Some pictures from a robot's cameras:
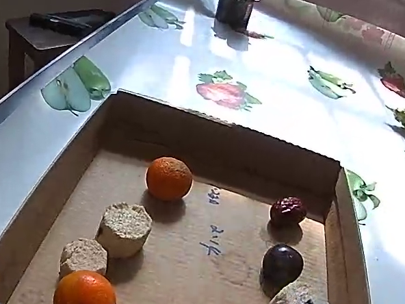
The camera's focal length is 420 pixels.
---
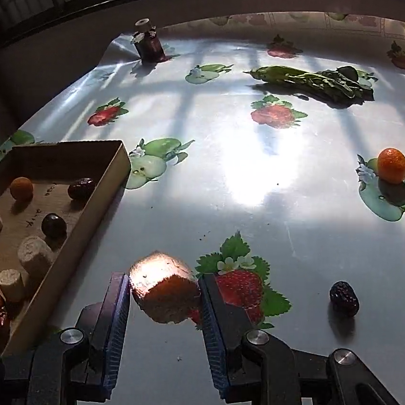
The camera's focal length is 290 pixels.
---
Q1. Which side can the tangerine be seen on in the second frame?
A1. right

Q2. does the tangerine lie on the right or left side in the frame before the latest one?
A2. left

